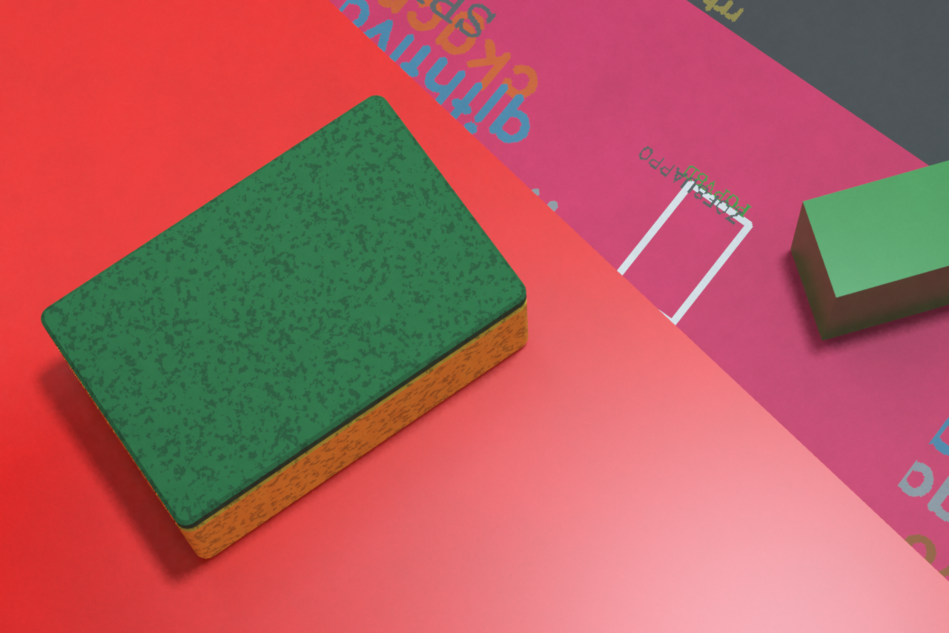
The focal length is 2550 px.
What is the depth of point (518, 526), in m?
0.658
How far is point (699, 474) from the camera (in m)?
0.660
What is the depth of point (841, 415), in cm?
66.4
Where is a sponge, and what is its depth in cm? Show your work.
Pixel: (291, 325)
Edges: (118, 439), (464, 205)
Size in pixels = √((464 − 118)² + (439 − 205)²) = 418 px
Real size ≈ 10.4 cm
Depth = focal length × real size ÷ size in pixels = 2550 × 10.4 ÷ 418 = 63.4 cm
